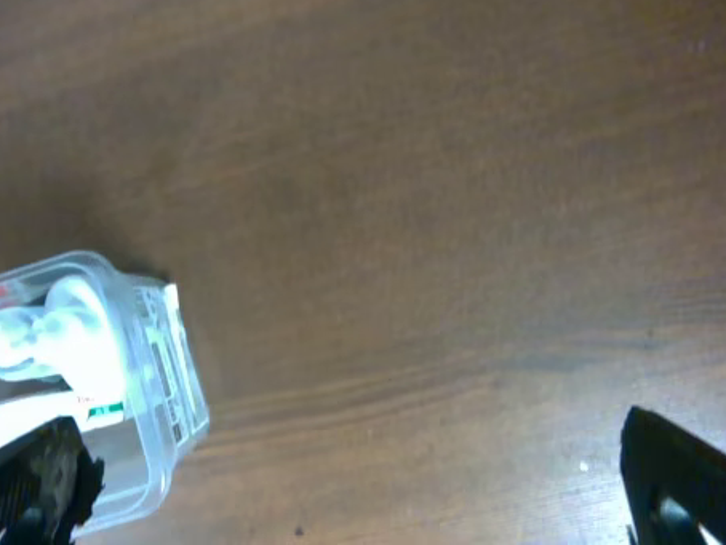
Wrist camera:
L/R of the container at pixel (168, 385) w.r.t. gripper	Left.
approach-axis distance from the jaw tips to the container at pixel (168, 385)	5.9 inches.
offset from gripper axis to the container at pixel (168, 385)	3.5 inches left; 4.2 inches down.
